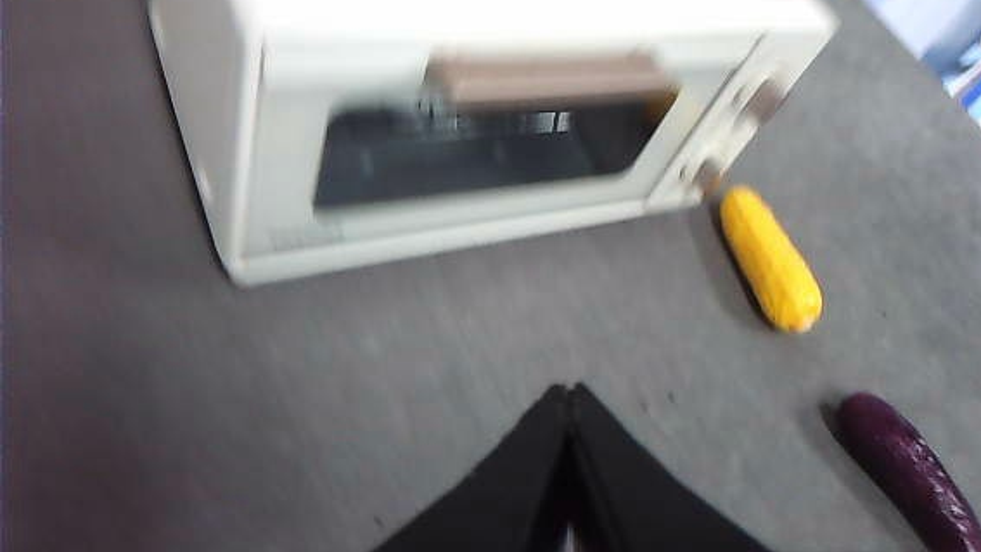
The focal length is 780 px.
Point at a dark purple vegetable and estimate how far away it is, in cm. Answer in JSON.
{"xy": [878, 436], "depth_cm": 54.5}
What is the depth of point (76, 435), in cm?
39.4
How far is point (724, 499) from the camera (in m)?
0.505
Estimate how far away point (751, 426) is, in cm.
54.8
